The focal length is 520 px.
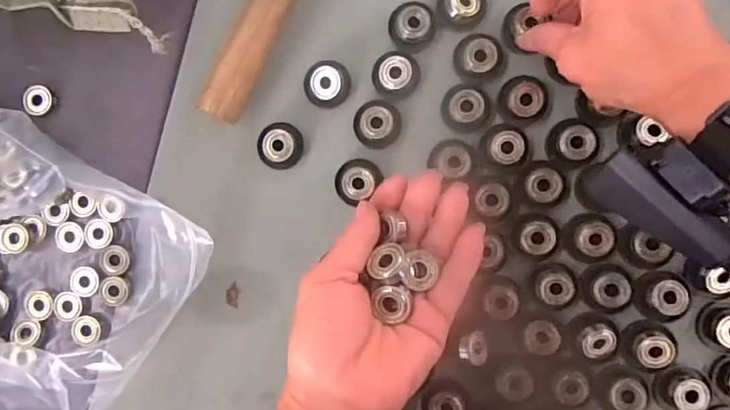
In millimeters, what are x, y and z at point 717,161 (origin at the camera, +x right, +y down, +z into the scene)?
(159, -20, 253)

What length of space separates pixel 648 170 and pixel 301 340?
0.611ft

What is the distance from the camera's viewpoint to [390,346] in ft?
0.856

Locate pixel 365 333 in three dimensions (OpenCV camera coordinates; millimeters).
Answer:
(-1, 64, 259)

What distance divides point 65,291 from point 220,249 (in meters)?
0.118

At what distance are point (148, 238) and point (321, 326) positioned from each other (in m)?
0.177

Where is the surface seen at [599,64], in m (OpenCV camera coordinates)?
(0.121, -0.073, 0.283)

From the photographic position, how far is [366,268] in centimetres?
27.5

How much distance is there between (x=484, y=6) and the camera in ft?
1.157

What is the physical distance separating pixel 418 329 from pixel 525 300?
112mm

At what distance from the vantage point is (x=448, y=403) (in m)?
0.344

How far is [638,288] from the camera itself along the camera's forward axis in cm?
35.3

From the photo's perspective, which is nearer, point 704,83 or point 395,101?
point 704,83

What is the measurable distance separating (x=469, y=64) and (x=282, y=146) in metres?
0.134

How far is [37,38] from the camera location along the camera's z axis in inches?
14.13

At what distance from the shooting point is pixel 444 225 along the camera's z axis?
283 millimetres

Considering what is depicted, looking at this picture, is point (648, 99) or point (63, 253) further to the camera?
point (63, 253)

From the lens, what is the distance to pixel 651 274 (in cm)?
35.4

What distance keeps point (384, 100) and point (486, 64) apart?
6.9 centimetres

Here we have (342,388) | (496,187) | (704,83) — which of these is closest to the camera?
(342,388)

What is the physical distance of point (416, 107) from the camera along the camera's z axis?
36.0 cm

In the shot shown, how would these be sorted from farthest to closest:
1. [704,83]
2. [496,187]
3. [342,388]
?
[496,187] → [704,83] → [342,388]
